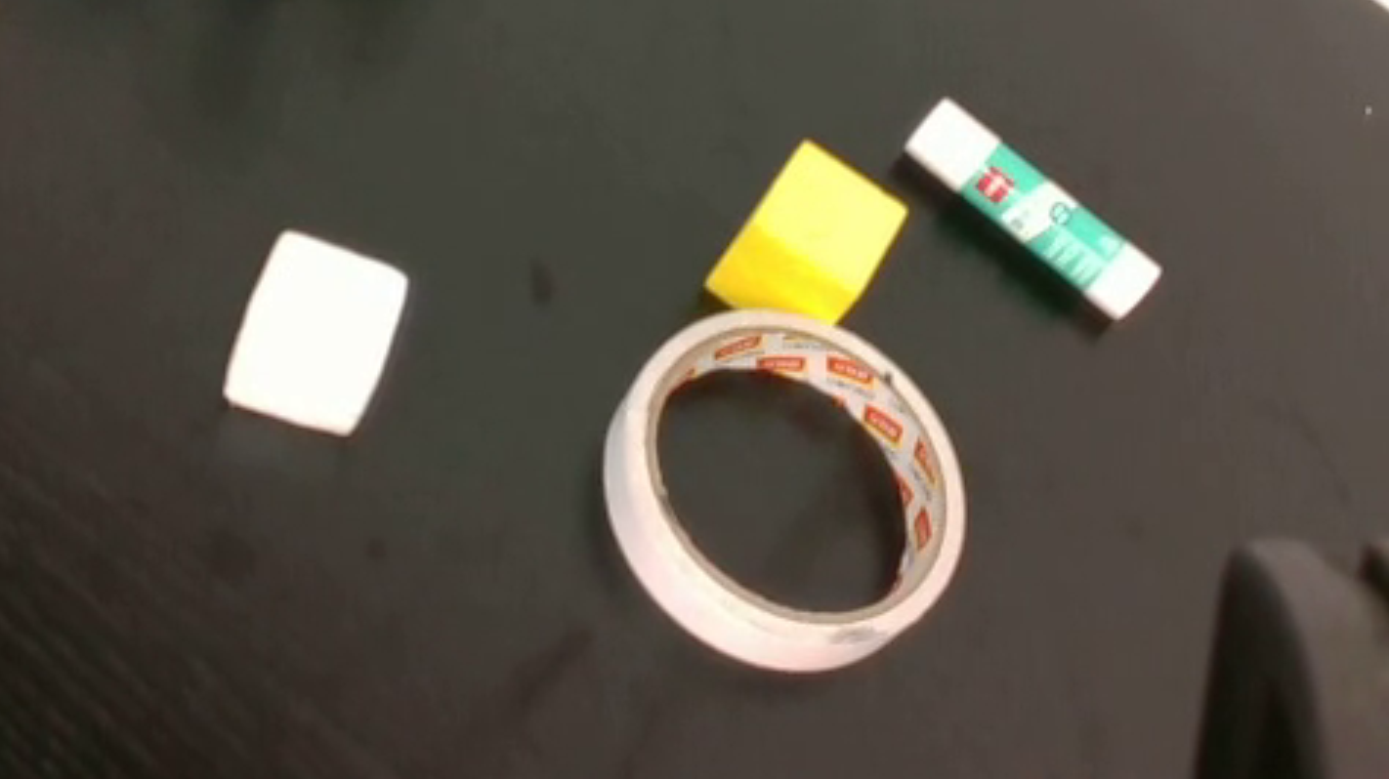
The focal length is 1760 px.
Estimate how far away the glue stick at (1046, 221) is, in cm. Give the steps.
Actual size ≈ 8.3 cm
Edges: (925, 123), (1142, 298)
Size in the image = √((1142 − 925)² + (298 − 123)²) = 279 px
Depth = focal length × actual size / size in the image = 1760 × 8.3 / 279 = 52.4 cm
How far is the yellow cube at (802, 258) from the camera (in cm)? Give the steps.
Actual size ≈ 4.4 cm
Edges: (770, 305), (860, 175)
Size in the image = √((860 − 770)² + (305 − 175)²) = 158 px
Depth = focal length × actual size / size in the image = 1760 × 4.4 / 158 = 49.0 cm
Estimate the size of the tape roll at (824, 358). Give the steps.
Actual size ≈ 9.1 cm
Edges: (651, 359), (914, 622)
Size in the image = √((914 − 651)² + (622 − 359)²) = 372 px
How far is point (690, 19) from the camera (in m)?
0.557
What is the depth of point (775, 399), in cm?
48.3
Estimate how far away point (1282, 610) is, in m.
0.103
